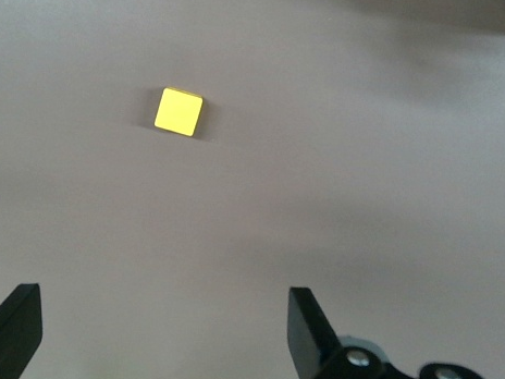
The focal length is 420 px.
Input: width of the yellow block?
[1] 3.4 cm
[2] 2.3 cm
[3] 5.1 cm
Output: 3
